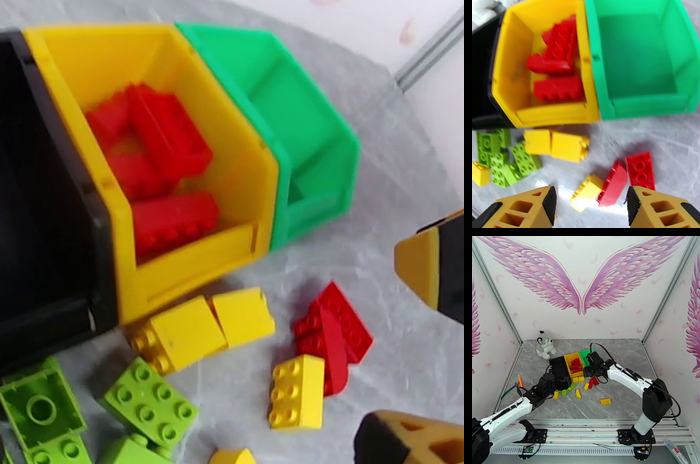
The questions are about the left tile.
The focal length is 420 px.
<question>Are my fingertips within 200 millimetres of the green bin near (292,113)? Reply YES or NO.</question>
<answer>NO</answer>
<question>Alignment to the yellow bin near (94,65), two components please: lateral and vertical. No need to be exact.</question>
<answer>62 millimetres left and 66 millimetres up</answer>
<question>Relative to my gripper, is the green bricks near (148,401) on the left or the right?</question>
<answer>left</answer>
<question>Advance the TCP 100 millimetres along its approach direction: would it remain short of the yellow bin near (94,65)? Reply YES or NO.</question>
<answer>YES</answer>
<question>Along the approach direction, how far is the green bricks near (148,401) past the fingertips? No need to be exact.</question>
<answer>90 millimetres</answer>
